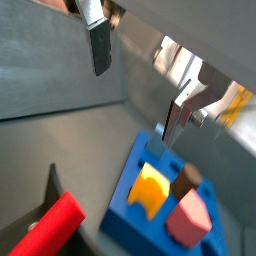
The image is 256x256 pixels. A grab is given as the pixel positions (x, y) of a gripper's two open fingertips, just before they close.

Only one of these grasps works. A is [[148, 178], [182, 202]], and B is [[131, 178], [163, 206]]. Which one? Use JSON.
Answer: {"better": "B", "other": "slips"}

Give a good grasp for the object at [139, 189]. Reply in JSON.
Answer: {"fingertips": [[128, 178], [165, 207]]}

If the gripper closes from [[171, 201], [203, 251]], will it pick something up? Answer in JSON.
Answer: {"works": true}

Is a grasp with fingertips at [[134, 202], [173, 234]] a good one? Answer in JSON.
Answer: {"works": false, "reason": "finger_hits_object"}

